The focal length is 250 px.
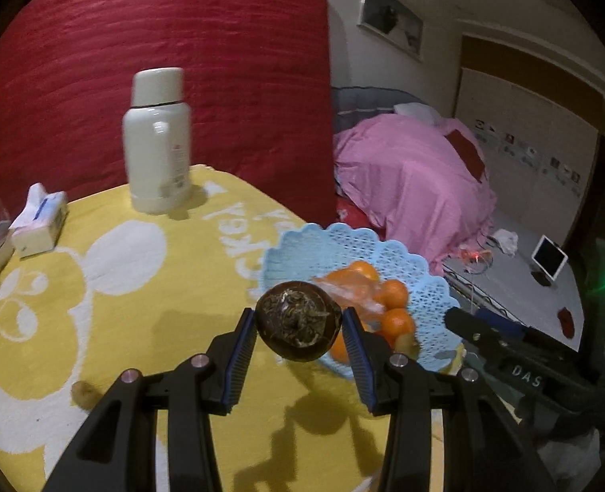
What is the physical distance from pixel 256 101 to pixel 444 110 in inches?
118.97

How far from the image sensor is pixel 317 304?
115 millimetres

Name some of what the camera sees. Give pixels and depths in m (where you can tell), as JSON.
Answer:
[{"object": "dark brown round fruit", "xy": [298, 321], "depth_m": 0.108}, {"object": "white box", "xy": [42, 221]}, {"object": "white thermos", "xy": [158, 139], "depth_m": 0.280}, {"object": "yellow cloth", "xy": [114, 307], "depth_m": 0.207}, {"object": "light blue lattice basket", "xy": [402, 267], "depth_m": 0.301}]

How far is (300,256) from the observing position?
280 mm

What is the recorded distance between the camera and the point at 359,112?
1446 millimetres

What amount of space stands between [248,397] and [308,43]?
1.343 m

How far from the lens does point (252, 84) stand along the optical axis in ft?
2.773

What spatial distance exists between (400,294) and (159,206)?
1.264 feet

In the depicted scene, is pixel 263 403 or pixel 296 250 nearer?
pixel 263 403

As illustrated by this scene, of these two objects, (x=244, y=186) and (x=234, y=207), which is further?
(x=244, y=186)

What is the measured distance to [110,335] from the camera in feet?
0.591

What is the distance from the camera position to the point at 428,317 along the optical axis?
0.248 m

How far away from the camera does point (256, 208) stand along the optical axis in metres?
0.421

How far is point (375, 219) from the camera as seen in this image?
116.9cm

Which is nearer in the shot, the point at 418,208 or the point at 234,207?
the point at 234,207

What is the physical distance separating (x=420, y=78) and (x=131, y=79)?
2.704m

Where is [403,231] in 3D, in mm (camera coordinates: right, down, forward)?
(449, -66, 1031)

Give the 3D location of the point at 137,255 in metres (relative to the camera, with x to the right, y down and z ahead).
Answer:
(-0.219, 0.012, 0.274)
